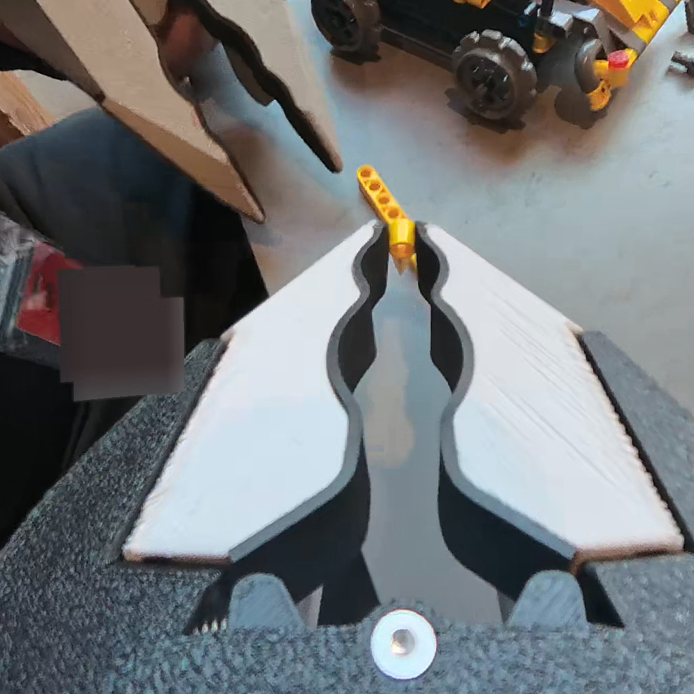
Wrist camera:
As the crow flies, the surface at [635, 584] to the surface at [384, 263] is nine centimetres.
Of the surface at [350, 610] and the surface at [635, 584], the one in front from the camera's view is the surface at [635, 584].
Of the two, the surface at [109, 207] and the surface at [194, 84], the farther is the surface at [109, 207].
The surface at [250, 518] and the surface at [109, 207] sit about thirty-seven centimetres from each other.
